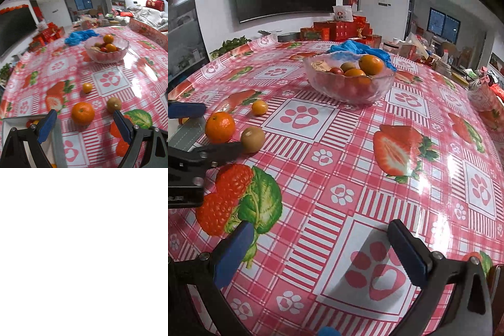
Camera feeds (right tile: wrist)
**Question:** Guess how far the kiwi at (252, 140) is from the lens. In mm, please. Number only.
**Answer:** 133

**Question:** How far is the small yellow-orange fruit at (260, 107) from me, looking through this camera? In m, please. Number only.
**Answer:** 0.174

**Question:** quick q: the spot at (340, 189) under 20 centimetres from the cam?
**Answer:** yes

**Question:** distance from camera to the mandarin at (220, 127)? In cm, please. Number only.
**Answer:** 13.4

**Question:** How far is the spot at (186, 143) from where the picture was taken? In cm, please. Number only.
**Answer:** 13.7

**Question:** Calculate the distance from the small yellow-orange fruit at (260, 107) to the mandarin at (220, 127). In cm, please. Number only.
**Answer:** 5.8

